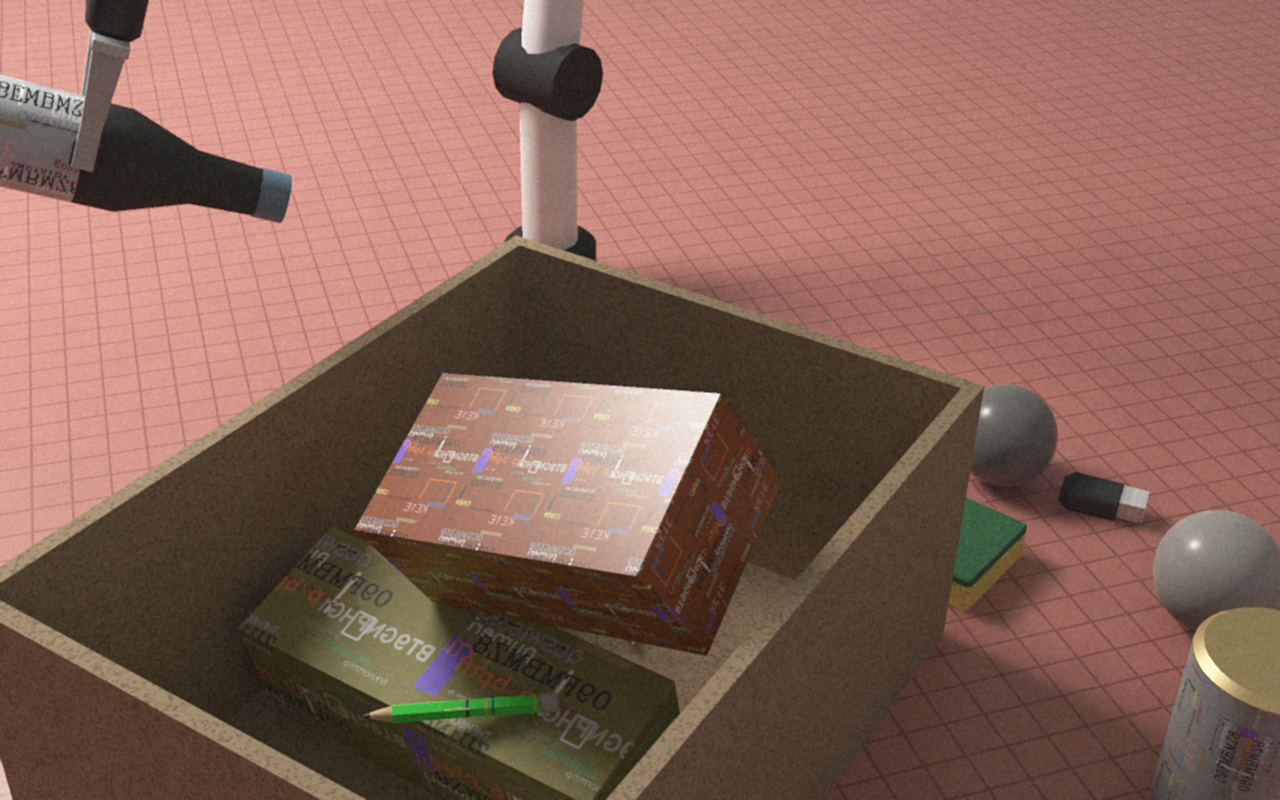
**Question:** i need the depth for the bottle @ (x=124, y=160)
Use cm. Round it.
**Answer:** 86 centimetres.

**Question:** How far off is the box @ (x=427, y=651) from whoever took this picture in cm? Round it.
**Answer:** 76 centimetres.

**Question:** Of the two, the ball @ (x=1013, y=436) and the pencil @ (x=467, y=708), which is closest to the camera?
**Answer:** The pencil.

**Question:** What distance separates the box @ (x=427, y=651) from the pencil @ (x=467, y=708) in cm? Round it.
**Answer:** 5 centimetres.

**Question:** Point (x=59, y=204) or point (x=509, y=760), which one's closer?
**Answer:** Point (x=509, y=760).

**Question:** point (x=670, y=363) vs point (x=914, y=193), which is further away
**Answer:** Point (x=914, y=193).

**Question:** What is the distance between the camera and point (x=944, y=379) in cm? Round it.
**Answer:** 81 centimetres.

**Question:** Between the bottle @ (x=124, y=160) and the ball @ (x=1013, y=436), what's the distance in cm? Round it.
**Answer:** 55 centimetres.

